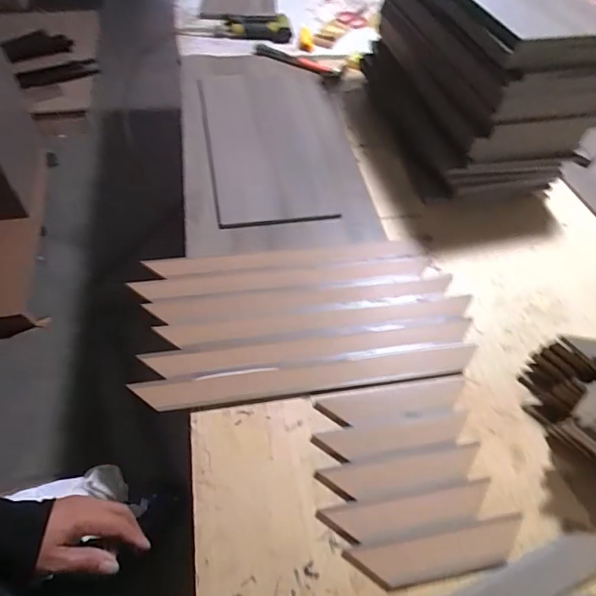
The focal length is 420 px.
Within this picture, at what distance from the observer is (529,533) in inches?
19.99

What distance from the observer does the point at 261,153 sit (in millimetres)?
1261

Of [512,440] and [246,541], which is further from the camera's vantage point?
[512,440]

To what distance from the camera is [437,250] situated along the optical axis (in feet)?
2.538

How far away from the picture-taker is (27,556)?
38.6 cm

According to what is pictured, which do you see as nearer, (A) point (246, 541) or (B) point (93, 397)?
(A) point (246, 541)

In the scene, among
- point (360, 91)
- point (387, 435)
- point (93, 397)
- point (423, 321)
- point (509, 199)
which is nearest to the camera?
point (387, 435)

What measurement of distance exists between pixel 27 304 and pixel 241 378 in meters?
1.249

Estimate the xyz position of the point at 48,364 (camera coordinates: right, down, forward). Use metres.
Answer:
(-0.886, 0.237, 1.484)

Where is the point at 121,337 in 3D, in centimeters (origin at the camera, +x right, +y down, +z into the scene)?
(-65.9, 14.9, 156.0)

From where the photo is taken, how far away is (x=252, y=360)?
61.2 centimetres

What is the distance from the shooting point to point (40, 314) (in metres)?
1.482

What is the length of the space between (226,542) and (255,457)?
100 mm

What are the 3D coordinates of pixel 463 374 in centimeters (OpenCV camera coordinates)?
(24.8, 11.4, 62.9)

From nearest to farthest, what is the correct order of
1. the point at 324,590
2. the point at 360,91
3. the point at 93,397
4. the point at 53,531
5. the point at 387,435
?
the point at 53,531 → the point at 324,590 → the point at 387,435 → the point at 360,91 → the point at 93,397

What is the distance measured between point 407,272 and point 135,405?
1.185 meters

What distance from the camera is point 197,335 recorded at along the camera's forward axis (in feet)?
2.067

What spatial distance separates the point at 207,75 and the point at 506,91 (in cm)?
72.7

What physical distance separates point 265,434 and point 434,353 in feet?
0.918

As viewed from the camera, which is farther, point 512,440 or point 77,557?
point 512,440

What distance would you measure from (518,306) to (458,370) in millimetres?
184

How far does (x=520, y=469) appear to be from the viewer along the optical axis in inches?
21.85

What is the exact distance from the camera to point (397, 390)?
604 millimetres
